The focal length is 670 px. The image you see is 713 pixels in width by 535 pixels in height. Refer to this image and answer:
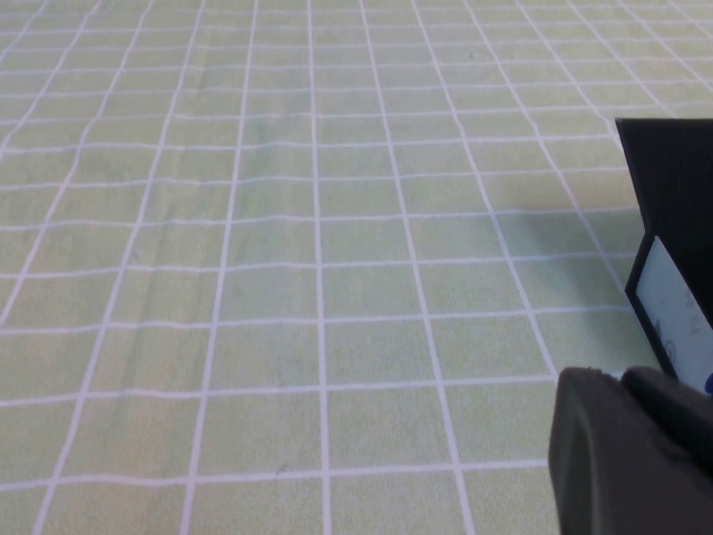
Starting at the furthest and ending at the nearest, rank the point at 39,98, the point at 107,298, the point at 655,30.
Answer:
the point at 655,30 > the point at 39,98 > the point at 107,298

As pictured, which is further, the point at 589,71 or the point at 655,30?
the point at 655,30

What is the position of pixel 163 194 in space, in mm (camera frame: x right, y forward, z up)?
(-110, 392, 48)

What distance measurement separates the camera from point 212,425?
268mm

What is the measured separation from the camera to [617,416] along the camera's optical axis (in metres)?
0.093

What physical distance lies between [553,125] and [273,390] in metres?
0.289

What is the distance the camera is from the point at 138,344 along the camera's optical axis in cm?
30.2

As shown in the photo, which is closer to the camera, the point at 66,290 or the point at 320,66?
the point at 66,290

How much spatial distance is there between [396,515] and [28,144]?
34.1cm

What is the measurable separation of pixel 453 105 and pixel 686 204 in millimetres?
225

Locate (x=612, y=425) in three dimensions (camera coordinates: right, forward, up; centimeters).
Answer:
(3.5, 9.1, -2.0)

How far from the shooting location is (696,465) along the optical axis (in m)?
0.082

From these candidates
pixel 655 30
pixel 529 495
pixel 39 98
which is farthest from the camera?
pixel 655 30

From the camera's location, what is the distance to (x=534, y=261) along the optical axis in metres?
0.349

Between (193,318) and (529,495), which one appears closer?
(529,495)

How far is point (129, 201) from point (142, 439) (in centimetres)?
17.0

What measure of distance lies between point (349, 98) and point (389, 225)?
0.155 m

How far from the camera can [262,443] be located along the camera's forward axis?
0.860 ft

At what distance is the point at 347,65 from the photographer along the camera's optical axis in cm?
53.0

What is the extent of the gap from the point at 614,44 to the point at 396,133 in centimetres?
24.7

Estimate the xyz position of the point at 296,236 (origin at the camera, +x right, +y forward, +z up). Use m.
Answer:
(-0.030, 0.362, 0.022)

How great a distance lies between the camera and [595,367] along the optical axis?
29.4cm

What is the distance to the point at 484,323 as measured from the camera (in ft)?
1.028
